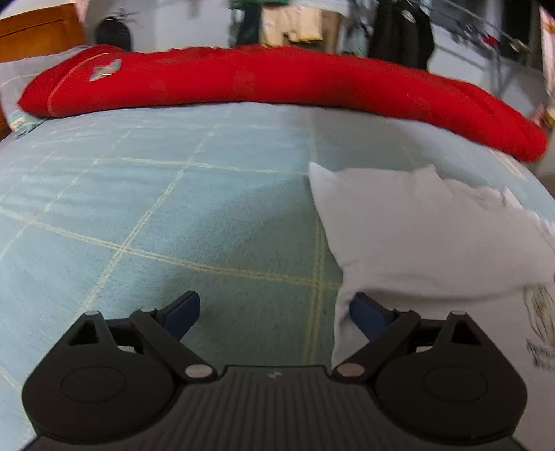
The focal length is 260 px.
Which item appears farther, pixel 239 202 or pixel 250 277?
pixel 239 202

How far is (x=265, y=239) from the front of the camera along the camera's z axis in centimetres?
21.1

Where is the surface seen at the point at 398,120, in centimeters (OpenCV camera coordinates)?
(28.7, -27.0, 50.8)

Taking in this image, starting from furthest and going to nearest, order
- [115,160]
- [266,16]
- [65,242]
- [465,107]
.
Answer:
[266,16]
[465,107]
[115,160]
[65,242]

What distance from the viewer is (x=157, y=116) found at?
0.46m

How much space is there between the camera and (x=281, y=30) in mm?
1249

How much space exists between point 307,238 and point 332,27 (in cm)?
173.7

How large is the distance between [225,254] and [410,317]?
14.2cm

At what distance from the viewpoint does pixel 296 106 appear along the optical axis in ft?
1.65

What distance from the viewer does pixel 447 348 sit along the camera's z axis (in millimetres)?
63

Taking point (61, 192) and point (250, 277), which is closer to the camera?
point (250, 277)

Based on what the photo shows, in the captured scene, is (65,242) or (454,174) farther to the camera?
(454,174)

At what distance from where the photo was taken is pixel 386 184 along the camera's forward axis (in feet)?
0.92

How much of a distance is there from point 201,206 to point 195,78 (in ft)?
1.40

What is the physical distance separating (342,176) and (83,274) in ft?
0.91

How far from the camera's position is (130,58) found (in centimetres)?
57.1

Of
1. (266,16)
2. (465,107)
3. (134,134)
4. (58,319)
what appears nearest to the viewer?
(58,319)

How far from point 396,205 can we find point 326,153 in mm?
134

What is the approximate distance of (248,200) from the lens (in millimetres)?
251

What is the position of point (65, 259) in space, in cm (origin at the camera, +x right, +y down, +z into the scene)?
(-18.7, 2.0, 17.7)

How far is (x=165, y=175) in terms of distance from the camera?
0.28 m

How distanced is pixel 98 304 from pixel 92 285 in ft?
0.07

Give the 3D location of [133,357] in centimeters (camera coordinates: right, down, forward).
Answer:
(-4.2, 3.6, 6.2)
